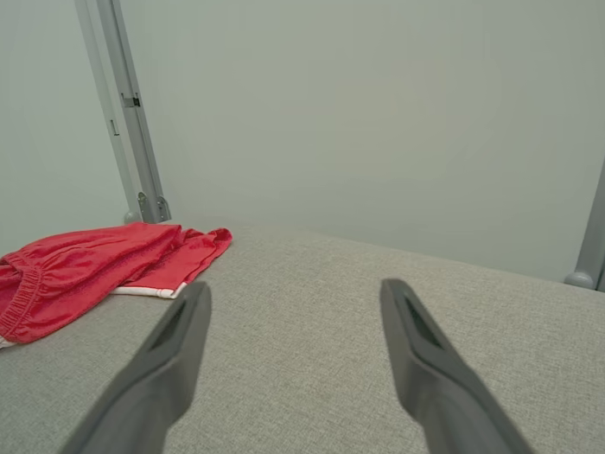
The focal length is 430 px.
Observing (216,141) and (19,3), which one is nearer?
(19,3)

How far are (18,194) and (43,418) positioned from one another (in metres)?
0.65

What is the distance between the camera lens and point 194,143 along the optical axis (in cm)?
103.4

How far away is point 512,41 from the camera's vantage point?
621mm

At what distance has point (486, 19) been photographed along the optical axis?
628mm

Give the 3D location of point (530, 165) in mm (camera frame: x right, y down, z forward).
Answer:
(341, -91, 664)

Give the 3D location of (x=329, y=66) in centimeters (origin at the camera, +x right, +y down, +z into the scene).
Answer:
(4.7, -28.2, 77.8)

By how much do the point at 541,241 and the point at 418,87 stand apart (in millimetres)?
313

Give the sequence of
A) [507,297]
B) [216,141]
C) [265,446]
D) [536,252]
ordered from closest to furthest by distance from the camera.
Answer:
[265,446]
[507,297]
[536,252]
[216,141]

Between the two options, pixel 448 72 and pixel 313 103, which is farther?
pixel 313 103

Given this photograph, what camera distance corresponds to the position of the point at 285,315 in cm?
38.7

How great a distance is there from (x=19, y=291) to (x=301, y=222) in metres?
0.62

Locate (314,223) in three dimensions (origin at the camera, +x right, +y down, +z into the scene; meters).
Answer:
(0.025, -0.006, 0.925)

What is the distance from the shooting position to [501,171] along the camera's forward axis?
2.261 feet

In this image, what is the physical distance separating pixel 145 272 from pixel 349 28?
1.724ft

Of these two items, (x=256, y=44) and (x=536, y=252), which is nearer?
(x=536, y=252)

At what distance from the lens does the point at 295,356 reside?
0.34m

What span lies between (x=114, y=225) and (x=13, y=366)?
69.0cm

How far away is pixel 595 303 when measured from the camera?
39.7cm

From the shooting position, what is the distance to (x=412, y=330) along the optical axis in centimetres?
9.0

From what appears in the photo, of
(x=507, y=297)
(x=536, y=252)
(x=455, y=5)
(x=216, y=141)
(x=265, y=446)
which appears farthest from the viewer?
(x=216, y=141)

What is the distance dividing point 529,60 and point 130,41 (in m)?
0.85

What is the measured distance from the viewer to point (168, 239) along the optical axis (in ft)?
1.70
